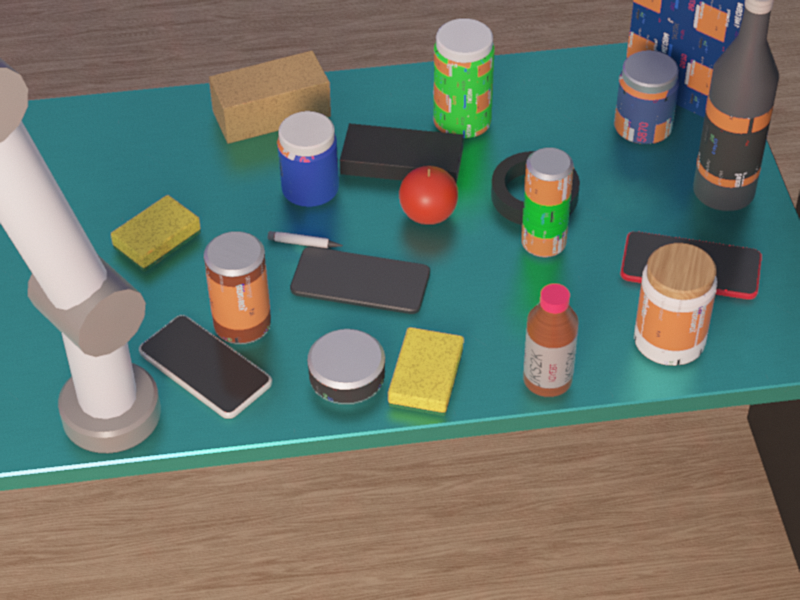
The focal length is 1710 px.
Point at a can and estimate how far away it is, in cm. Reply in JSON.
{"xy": [346, 366], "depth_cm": 187.5}
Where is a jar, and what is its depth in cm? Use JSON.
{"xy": [308, 159], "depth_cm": 202.4}
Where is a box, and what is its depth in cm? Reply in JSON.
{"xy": [268, 95], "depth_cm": 213.5}
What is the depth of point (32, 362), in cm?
192.8
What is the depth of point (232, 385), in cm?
189.3
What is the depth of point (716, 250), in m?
2.022
